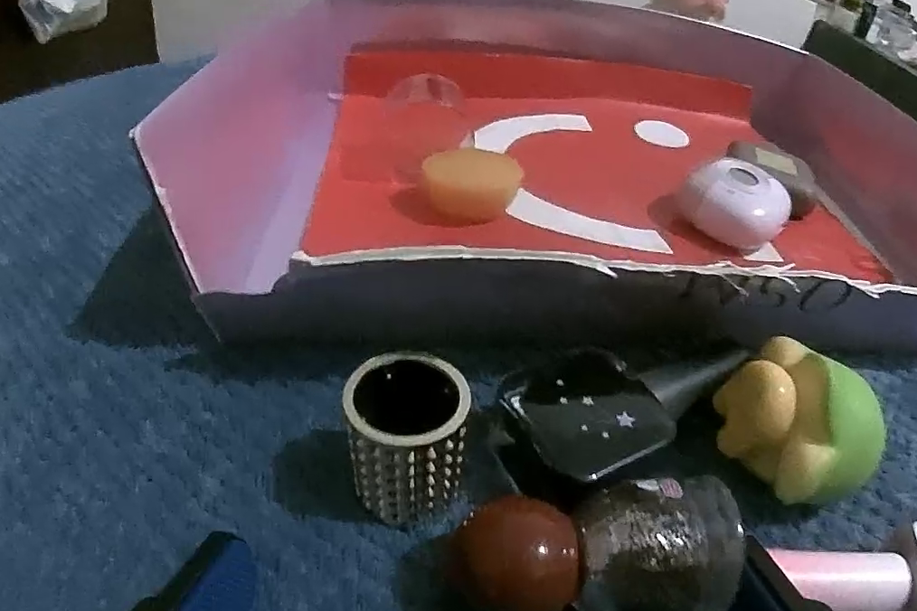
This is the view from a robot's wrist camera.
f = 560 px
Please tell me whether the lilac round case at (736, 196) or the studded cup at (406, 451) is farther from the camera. lilac round case
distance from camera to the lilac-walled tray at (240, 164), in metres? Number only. 0.163
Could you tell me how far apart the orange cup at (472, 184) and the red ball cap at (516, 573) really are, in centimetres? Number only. 14.3
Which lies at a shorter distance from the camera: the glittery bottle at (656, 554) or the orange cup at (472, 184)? glittery bottle
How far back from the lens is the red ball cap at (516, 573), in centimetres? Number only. 9.3
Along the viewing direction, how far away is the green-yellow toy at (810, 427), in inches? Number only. 4.5
